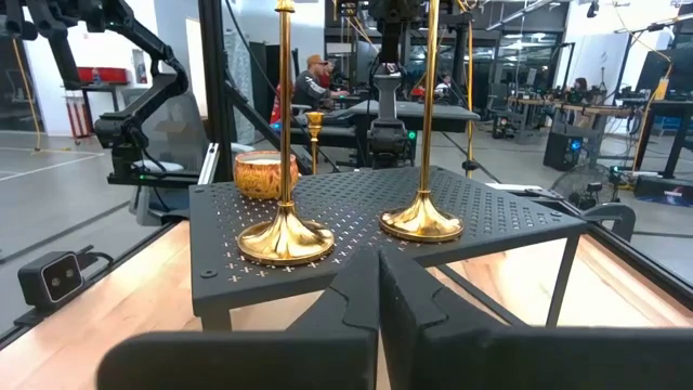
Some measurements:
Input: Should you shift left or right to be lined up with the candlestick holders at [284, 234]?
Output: Easy: left.
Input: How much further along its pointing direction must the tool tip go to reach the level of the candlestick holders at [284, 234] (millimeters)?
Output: The candlestick holders at [284, 234] is 112 millimeters ahead.
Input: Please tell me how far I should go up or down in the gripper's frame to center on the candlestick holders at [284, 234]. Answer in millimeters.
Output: Move the gripper 48 millimeters down.
